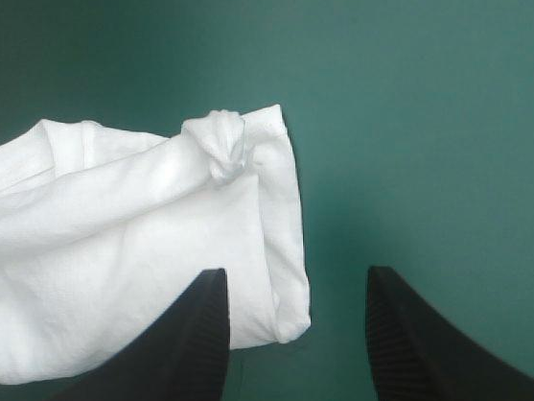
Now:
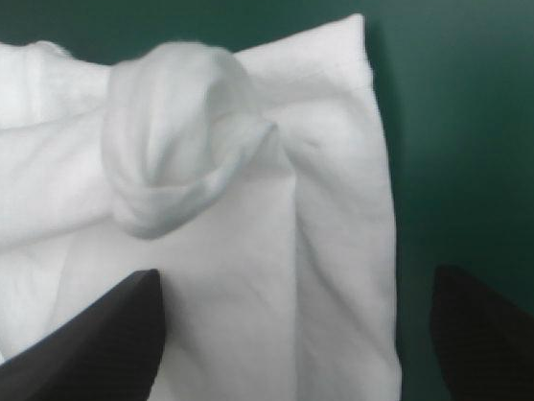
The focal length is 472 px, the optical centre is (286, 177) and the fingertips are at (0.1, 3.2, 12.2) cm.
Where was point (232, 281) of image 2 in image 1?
[234, 226]
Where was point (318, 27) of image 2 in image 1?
[260, 109]
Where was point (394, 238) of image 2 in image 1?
[300, 211]
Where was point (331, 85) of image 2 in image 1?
[267, 135]
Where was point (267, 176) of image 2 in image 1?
[246, 174]
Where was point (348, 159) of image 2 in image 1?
[277, 169]
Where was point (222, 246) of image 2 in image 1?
[227, 209]
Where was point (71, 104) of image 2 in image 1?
[111, 153]
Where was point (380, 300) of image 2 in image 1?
[295, 245]
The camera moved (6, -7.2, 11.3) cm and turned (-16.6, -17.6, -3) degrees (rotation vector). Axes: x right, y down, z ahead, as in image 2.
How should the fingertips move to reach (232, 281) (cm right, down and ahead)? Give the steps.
In image 1: (234, 226)
Lens distortion: small
With the camera's turn undone = (234, 226) rotated by (16.6, 17.6, 3) degrees = (383, 88)
Parallax in y = 88 − 281 = -193 px
Pixels from centre = 88 − 177 = -89 px
Depth = (focal length × move down − pixels from centre × move ahead) ÷ parallax = (472 × (-7.2) − (-89) × 11.3) ÷ (-193) = (-3398.4 − (-1005.7)) ÷ (-193) = -2392.7 ÷ (-193) = 12.4 cm
Right of the camera = (x − centre x) × depth ÷ focal length = (232 − 286) × 12.4 ÷ 472 = -1.4 cm
Down from the camera = (y − centre y) × depth ÷ focal length = (281 − 177) × 12.4 ÷ 472 = 2.7 cm
From the fingertips = (right, down, depth) − fingertips = (-1.4, 2.7, 12.4) − (0.1, 3.2, 12.2) = (-1.5, -0.5, 0.2) cm
If I closed now, would that point be between the fingertips? yes
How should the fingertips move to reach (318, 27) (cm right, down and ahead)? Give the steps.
In image 1: (260, 109)
Lens distortion: small
With the camera's turn undone = (260, 109) rotated by (16.6, 17.6, 3) degrees = (421, -45)
Parallax in x = 421 − 318 = 103 px
Pixels from centre = 421 − 286 = 135 px
Depth = (focal length × move right − pixels from centre × move ahead) ÷ parallax = (472 × 6 − 135 × 11.3) ÷ 103 = (2832 − 1525.5) ÷ 103 = 1306.5 ÷ 103 = 12.7 cm
Right of the camera = (x − centre x) × depth ÷ focal length = (318 − 286) × 12.7 ÷ 472 = 0.9 cm
Down from the camera = (y − centre y) × depth ÷ focal length = (27 − 177) × 12.7 ÷ 472 = -4.0 cm
From the fingertips = (right, down, depth) − fingertips = (0.9, -4.0, 12.7) − (0.1, 3.2, 12.2) = (0.8, -7.2, 0.5) cm
If I closed now, would that point be between the fingertips? no
